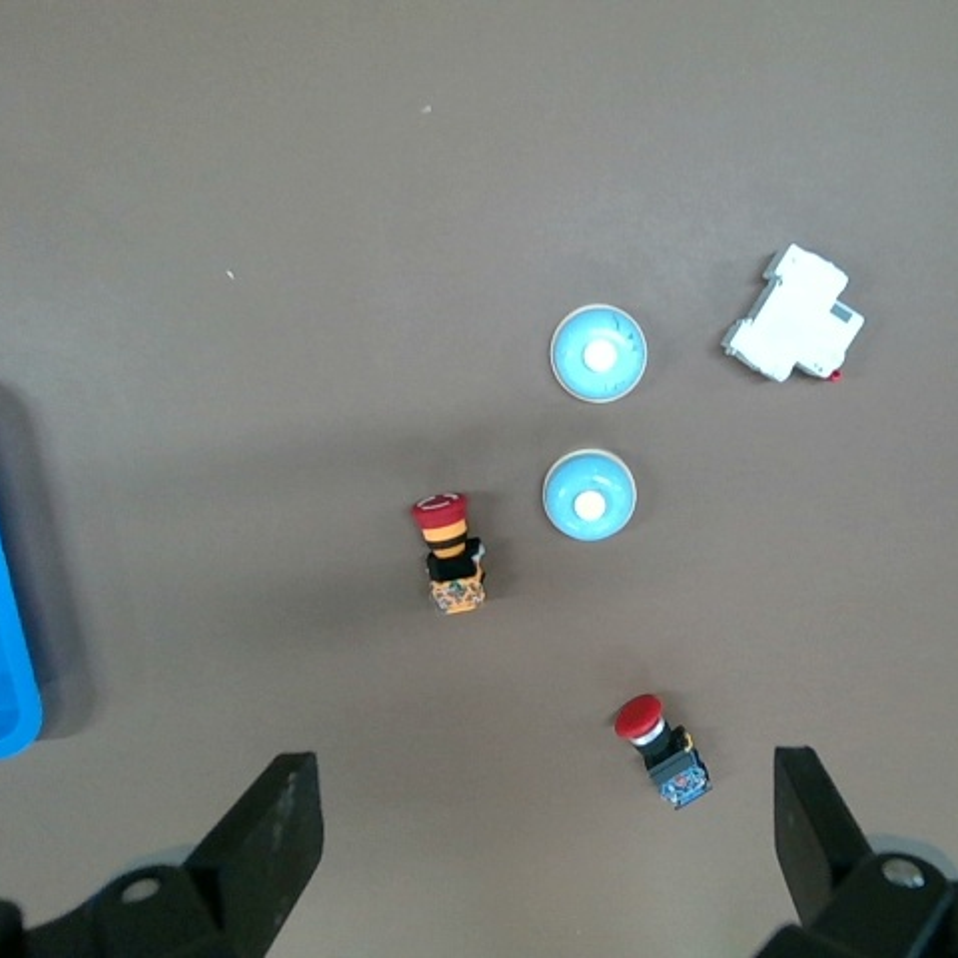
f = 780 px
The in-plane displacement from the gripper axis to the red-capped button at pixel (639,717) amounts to 45 millimeters right and 151 millimeters down.
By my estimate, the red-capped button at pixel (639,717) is 547 millimeters from the camera.
